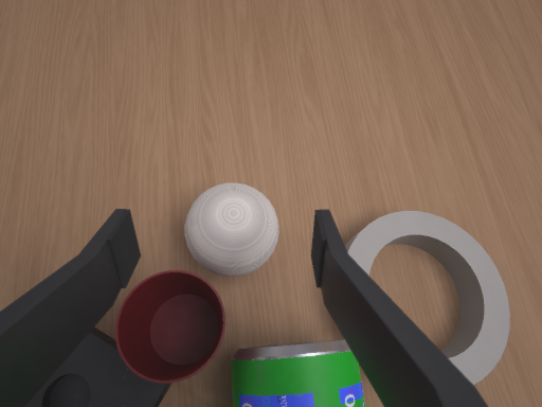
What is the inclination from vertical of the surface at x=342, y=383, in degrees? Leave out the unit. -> 61
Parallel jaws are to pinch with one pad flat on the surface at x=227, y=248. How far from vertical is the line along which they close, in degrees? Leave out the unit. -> 39
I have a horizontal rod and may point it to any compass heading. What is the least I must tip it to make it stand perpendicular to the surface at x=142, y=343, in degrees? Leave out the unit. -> 4
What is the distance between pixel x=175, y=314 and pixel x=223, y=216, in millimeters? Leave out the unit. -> 73
